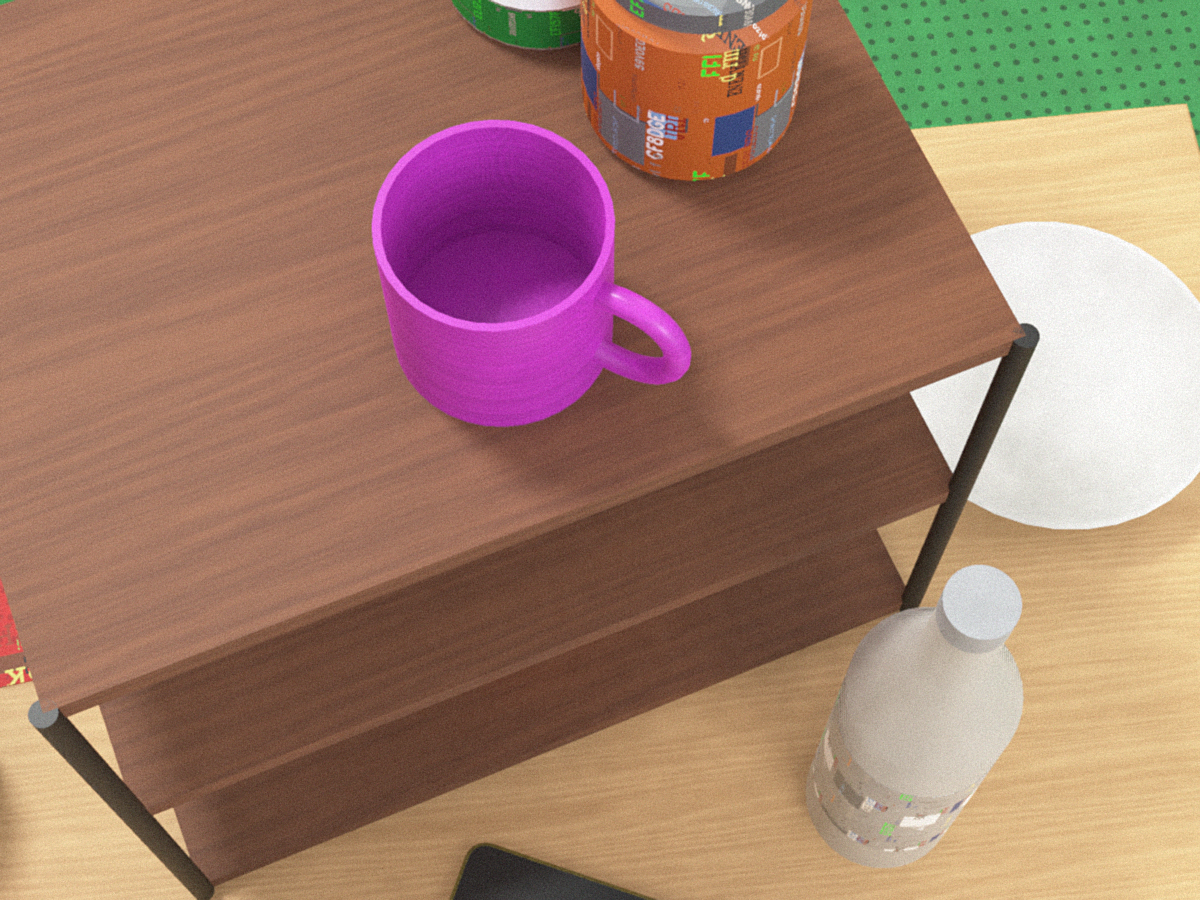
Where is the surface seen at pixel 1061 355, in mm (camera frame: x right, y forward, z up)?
(261, 1128, 53)

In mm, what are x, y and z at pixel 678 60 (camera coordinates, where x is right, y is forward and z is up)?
(28, 724, 141)

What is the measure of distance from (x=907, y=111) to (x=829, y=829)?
1.329 meters

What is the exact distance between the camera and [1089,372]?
3.686ft

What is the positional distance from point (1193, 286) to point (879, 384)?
45.4 centimetres

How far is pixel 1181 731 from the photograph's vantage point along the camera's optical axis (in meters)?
1.046

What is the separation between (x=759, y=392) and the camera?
768 mm

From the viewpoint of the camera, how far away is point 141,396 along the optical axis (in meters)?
0.767

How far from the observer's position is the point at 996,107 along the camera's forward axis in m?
2.187

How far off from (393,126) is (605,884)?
0.408 m

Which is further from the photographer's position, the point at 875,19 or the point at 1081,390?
the point at 875,19

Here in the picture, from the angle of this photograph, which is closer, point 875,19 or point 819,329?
point 819,329

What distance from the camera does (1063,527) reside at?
3.453 ft

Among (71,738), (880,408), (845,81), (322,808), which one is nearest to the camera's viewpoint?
(71,738)

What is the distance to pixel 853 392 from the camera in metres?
0.768

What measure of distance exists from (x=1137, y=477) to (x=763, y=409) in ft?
1.301

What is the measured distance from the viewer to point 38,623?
0.730 m
